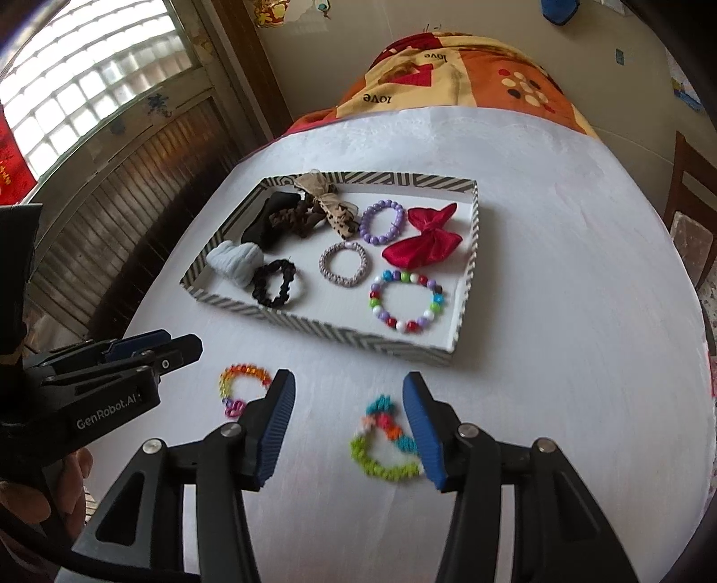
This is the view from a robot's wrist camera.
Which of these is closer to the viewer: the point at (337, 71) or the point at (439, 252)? the point at (439, 252)
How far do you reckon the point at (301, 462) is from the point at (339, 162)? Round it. ~42 centimetres
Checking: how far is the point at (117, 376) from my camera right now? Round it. ~9 centimetres
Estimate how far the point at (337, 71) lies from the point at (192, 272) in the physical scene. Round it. ~70 centimetres
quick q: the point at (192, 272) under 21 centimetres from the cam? no
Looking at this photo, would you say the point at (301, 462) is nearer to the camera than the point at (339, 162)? yes
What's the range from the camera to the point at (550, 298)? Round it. ~22 centimetres
